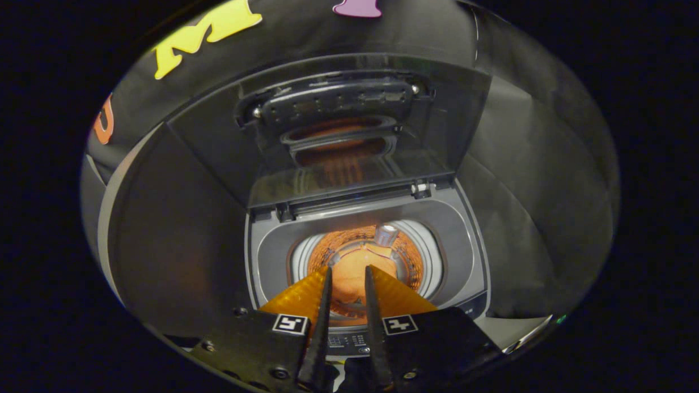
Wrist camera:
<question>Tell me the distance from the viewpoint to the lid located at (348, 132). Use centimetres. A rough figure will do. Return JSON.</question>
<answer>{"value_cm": 18}</answer>
